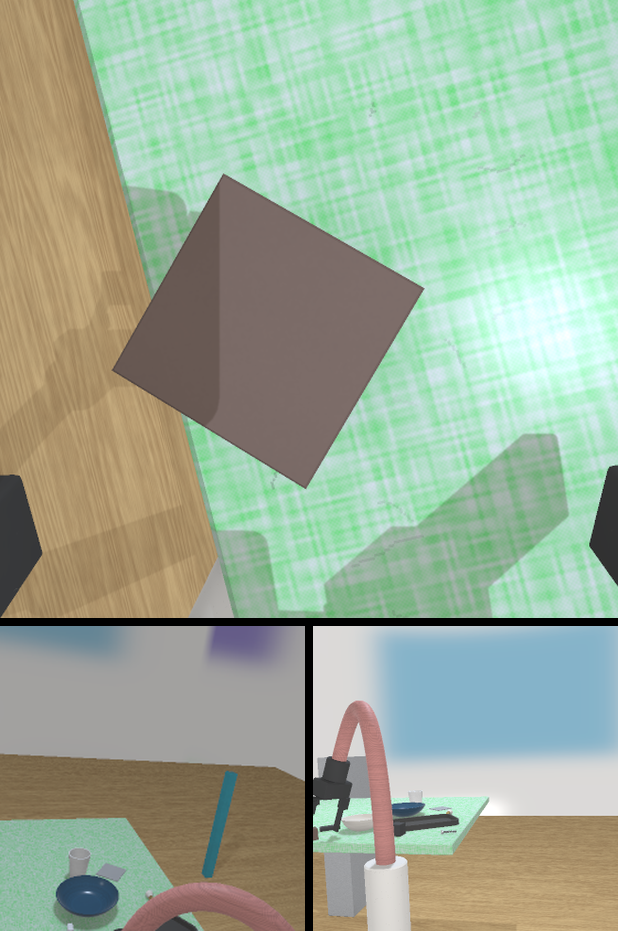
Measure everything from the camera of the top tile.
closer: the surface at [309, 608] or the cube at [267, 330]	The cube at [267, 330].
closer: the surface at [510, 281] or the surface at [201, 421]	The surface at [201, 421].
the surface at [309, 608] to the cube at [267, 330] dist	74 mm.
lens-to-surface at [376, 379] distance	101 mm.
viewer distance to the surface at [519, 77]	99 mm.
the surface at [514, 514] camera range	99 mm.
the surface at [510, 281] ↔ the surface at [201, 421] distance	72 mm.
